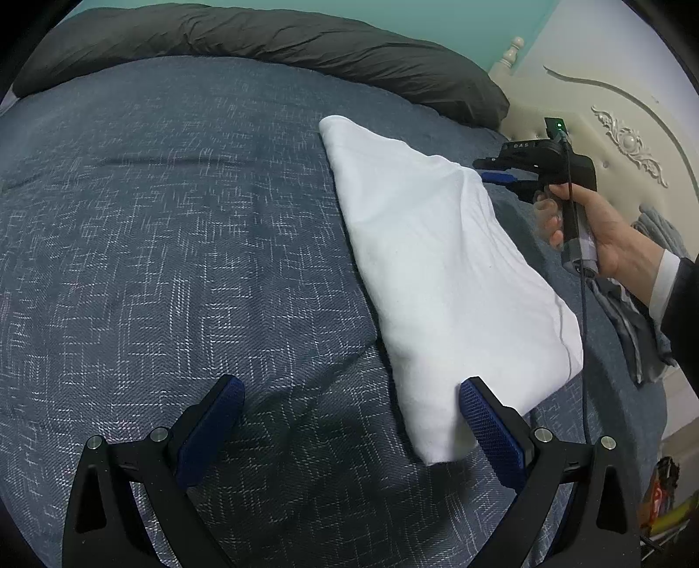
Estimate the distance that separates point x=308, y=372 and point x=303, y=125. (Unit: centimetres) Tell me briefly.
I'd say 30.8 cm.
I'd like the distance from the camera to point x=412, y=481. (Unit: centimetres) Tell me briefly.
I'd estimate 11.8 cm.
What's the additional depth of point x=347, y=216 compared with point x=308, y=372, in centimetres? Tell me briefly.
Something like 6.4 cm.
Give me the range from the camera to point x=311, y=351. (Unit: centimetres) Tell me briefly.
It's 13.7 cm away.
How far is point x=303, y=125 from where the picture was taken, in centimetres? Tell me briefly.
The camera is 29.5 cm from point x=303, y=125.
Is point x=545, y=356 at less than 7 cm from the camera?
no
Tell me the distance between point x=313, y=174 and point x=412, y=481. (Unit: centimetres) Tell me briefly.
Best guess: 25.0 cm.
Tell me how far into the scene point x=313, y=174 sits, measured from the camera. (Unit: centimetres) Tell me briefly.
Maybe 23.0 cm.
